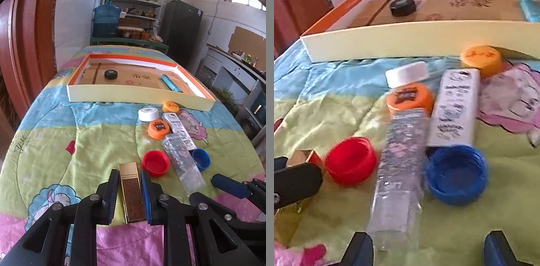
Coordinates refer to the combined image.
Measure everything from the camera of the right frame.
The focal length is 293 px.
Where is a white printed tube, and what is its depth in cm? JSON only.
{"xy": [456, 111], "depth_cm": 17.3}
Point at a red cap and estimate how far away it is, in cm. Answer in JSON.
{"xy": [351, 160], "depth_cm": 17.3}
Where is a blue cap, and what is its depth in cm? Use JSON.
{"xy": [456, 176], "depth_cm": 14.9}
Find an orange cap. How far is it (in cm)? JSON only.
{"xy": [409, 100], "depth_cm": 18.7}
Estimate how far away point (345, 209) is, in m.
0.15
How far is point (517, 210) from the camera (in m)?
0.14
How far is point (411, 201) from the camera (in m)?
0.13
